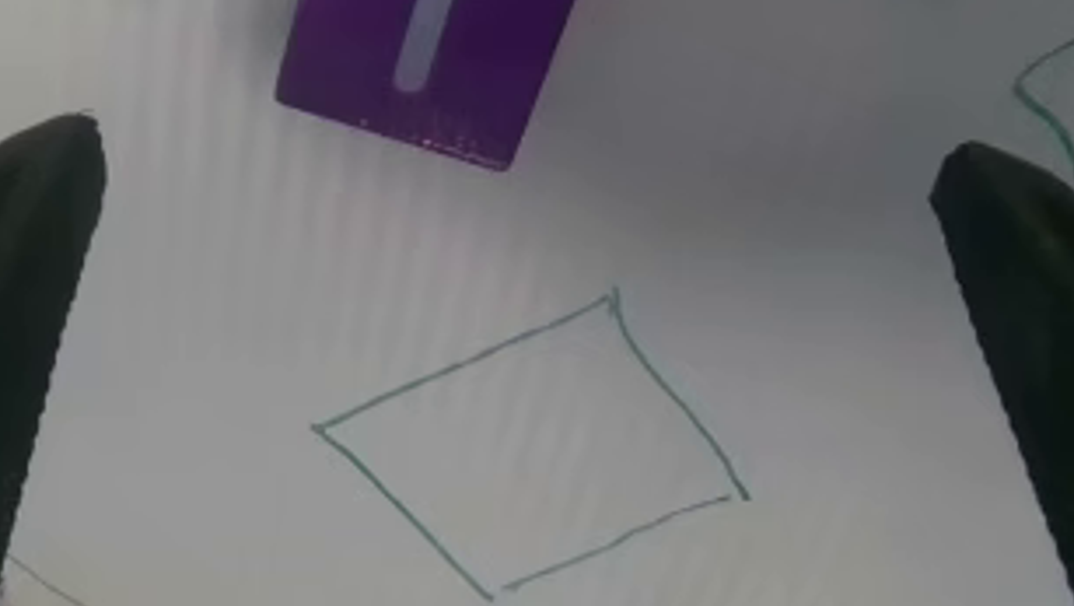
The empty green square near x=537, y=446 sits 17.8 cm from the camera.
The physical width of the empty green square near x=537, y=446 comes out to 4.9 cm.
